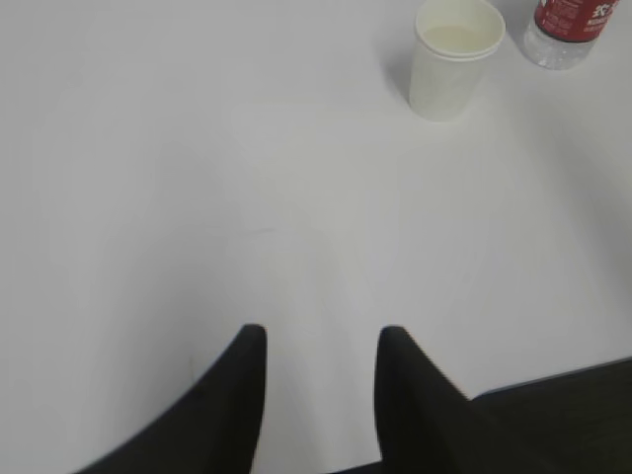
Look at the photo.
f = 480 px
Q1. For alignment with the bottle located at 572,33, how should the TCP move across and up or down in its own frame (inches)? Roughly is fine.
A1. right 9in, then up 3in

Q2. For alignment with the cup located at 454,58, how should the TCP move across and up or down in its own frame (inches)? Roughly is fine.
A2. right 4in, then up 2in

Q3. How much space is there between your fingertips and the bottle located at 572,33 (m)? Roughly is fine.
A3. ~0.43m

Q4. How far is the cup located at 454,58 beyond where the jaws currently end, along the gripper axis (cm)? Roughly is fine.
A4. ~28cm

